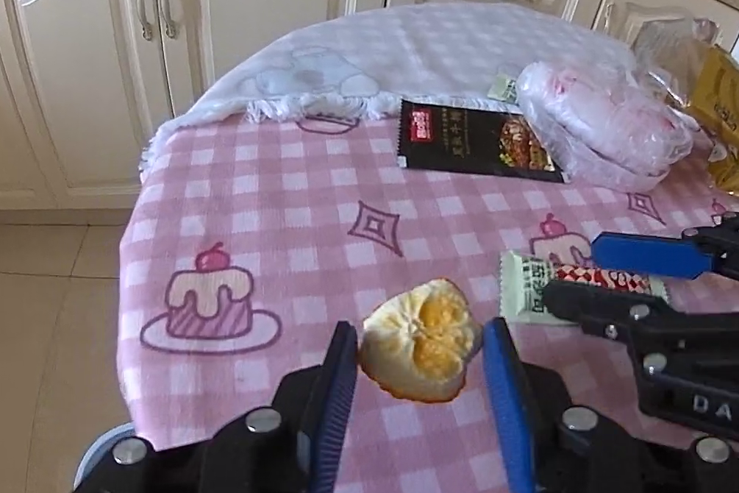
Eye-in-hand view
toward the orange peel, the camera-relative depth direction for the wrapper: closer
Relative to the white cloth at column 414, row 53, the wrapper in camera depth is closer.
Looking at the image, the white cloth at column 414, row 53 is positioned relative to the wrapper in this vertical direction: up.
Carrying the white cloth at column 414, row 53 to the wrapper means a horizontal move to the right in the frame.
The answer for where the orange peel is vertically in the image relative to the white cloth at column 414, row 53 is down.
